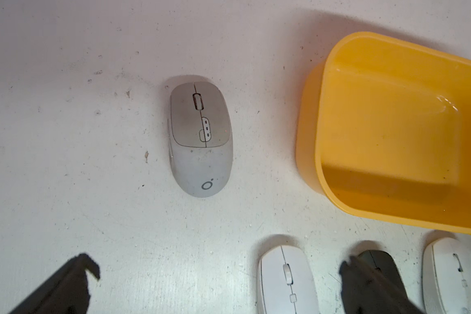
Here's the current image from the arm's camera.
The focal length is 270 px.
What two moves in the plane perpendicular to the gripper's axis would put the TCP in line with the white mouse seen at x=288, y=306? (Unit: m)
right: 0.074 m, down: 0.189 m
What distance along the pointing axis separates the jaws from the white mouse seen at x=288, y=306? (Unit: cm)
roughly 10.2 cm
